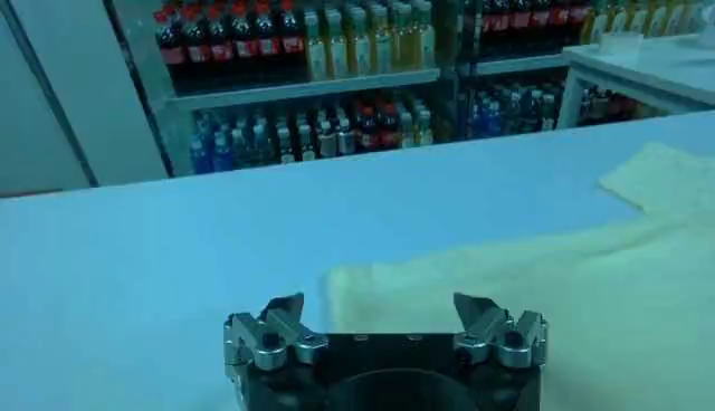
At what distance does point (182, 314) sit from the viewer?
1.060ft

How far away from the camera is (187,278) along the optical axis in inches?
14.45

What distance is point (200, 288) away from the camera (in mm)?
351

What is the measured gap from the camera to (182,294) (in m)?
0.347
